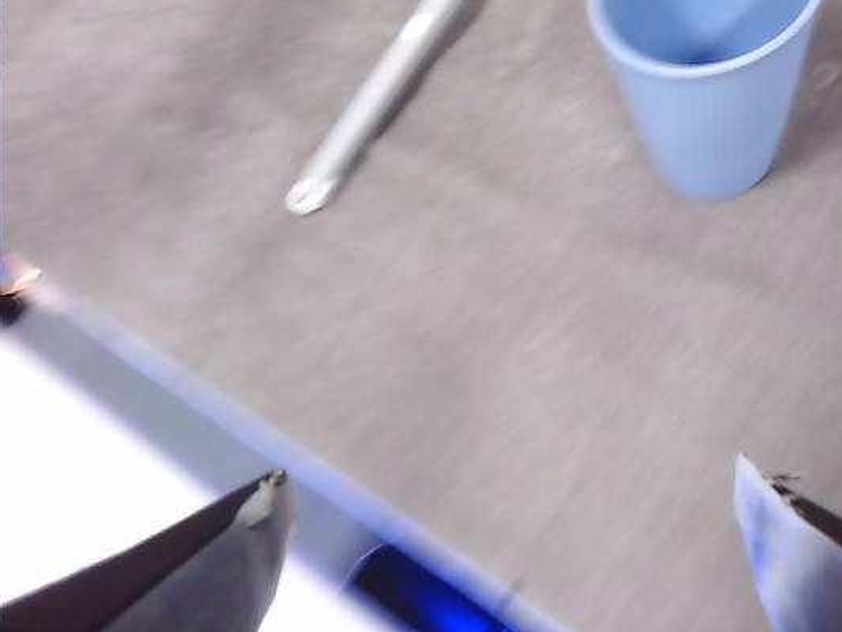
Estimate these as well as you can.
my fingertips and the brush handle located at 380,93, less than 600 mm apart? yes
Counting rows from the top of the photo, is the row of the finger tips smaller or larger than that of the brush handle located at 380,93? larger
